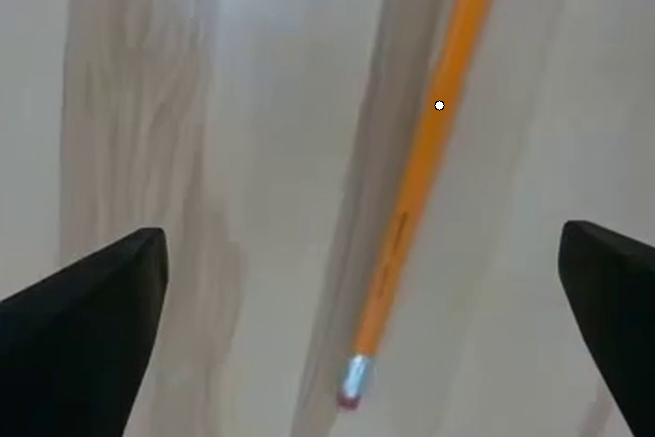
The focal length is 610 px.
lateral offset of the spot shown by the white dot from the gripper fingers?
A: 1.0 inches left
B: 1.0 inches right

B: 1.0 inches right

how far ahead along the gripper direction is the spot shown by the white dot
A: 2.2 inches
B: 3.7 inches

A: 2.2 inches

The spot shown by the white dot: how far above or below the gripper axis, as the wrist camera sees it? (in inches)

0.4 inches up

